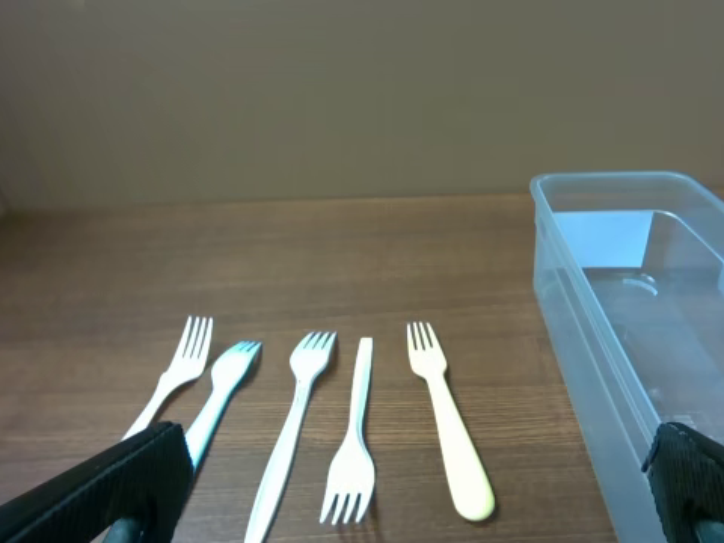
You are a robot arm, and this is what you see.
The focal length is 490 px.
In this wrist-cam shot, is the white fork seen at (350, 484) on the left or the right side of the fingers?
Left.

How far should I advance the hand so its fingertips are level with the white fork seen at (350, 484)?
0.124 m.

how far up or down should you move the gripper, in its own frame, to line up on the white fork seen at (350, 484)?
Down 0.156 m.

